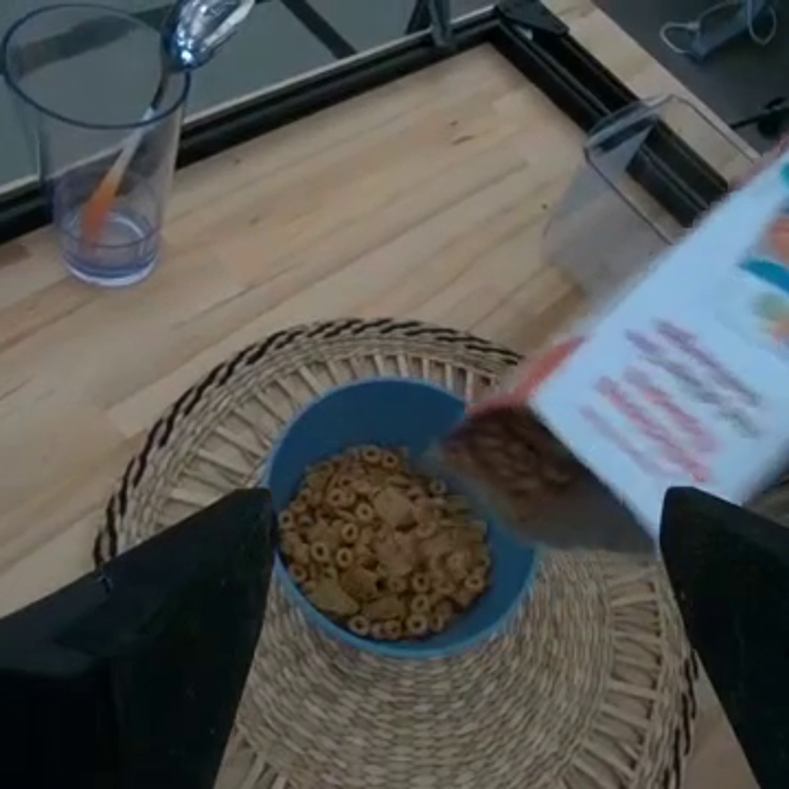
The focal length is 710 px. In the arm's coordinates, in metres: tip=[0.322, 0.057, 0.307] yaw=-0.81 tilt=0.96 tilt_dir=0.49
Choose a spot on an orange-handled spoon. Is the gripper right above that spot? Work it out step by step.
Orange-handled spoon: at (101, 187)
Spot straight below the gripper: (223, 743)
Gap right in the image ≈ -0.111 m
Gap up in the image ≈ 0.252 m
Image right, in the arm's axes = (cos(yaw), sin(yaw)) = (cos(-0.81), sin(-0.81)) = (0.689, -0.724)
Image up, in the arm's axes = (-sin(yaw), cos(yaw)) = (0.724, 0.689)
Move = gap right × image right + gap up × image up = -0.111 × (0.689, -0.724) + 0.252 × (0.724, 0.689) = (0.106, 0.254) m
Goal = tip + move = (0.322, 0.057) + (0.106, 0.254) = (0.428, 0.311) m
Length of the move = √(0.106² + 0.254²) = 0.275 m
Lined up (within 0.02 m)? 0.275 ≥ 0.02, so no
